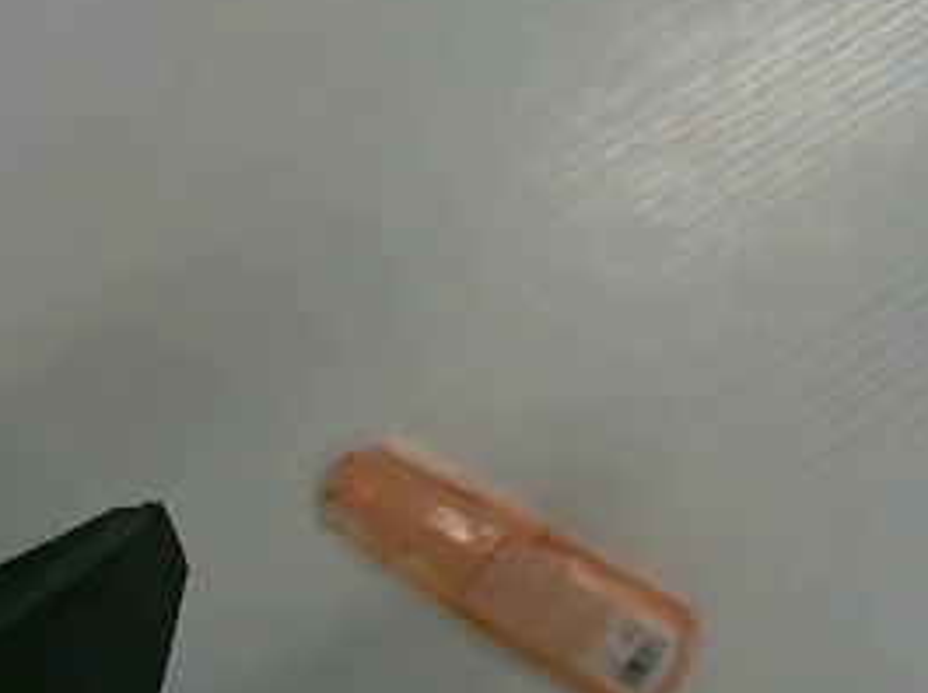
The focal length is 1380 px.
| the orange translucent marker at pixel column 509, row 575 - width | 2.5 centimetres |
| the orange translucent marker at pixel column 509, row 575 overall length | 8.8 centimetres |
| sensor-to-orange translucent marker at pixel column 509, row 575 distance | 28.6 centimetres |
